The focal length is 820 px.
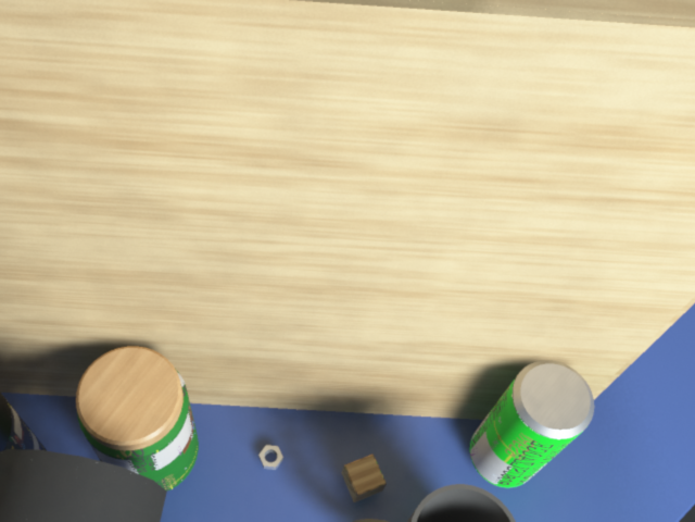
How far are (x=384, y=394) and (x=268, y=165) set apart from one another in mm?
295

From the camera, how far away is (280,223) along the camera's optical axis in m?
0.407

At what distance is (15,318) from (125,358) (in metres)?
0.074

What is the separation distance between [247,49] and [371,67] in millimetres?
47

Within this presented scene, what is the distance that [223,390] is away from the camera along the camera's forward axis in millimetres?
617

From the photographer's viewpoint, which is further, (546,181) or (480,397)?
(480,397)

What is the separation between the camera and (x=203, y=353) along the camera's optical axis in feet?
1.821

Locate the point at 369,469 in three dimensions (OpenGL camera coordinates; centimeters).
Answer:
(1.6, -15.4, -60.7)

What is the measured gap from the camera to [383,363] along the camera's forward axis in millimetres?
563

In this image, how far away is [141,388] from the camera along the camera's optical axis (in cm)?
51.5

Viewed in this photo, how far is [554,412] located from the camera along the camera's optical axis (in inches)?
20.67

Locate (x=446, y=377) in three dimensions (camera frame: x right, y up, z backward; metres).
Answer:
(0.070, -0.083, -0.583)

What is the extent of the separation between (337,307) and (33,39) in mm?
246

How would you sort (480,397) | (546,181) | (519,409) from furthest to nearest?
(480,397), (519,409), (546,181)

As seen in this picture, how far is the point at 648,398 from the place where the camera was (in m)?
0.682

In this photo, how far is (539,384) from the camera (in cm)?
53.4
